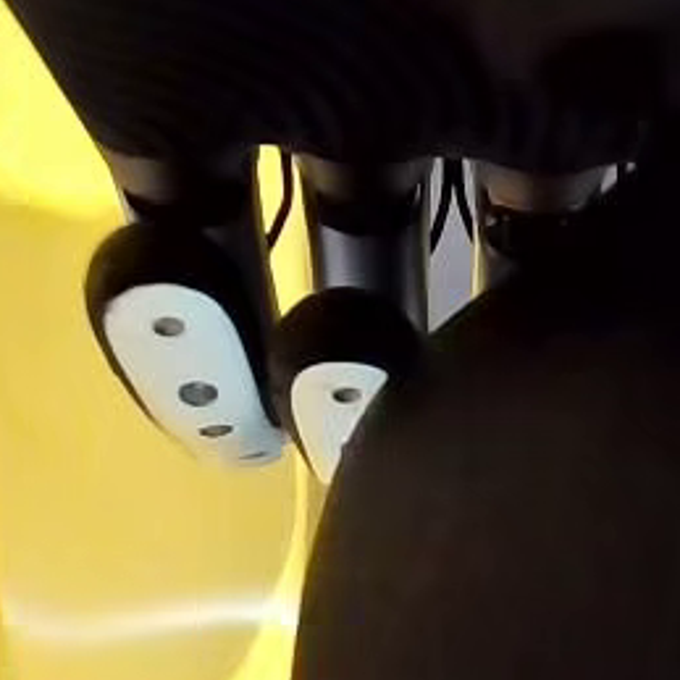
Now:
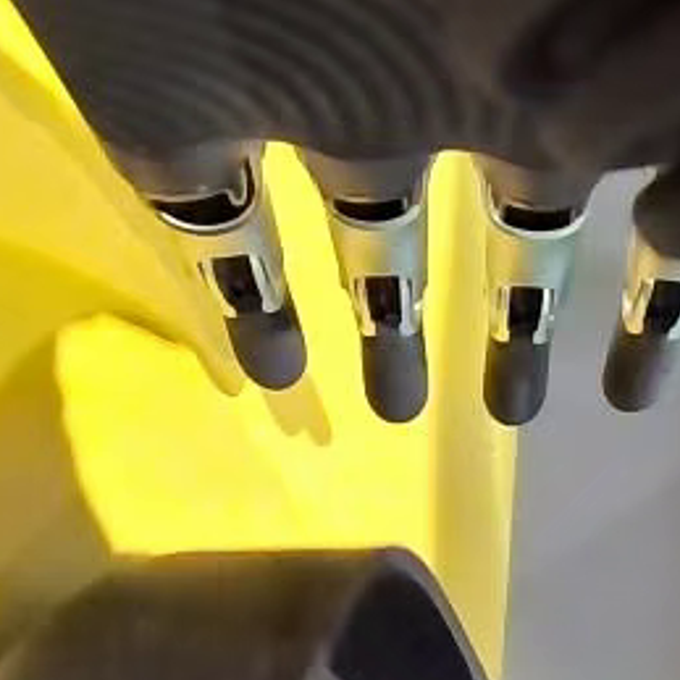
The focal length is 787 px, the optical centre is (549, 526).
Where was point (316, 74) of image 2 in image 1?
on the gripper
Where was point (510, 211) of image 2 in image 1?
on the gripper
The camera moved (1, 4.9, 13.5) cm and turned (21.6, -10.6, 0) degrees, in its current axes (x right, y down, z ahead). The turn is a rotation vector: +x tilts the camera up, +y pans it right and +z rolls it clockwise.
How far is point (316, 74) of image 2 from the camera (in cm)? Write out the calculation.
In image 1: it moves with the camera, so can't triangulate
Depth ≈ 7.0 cm
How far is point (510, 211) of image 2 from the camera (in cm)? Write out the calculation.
In image 1: it moves with the camera, so can't triangulate
Depth ≈ 11.4 cm
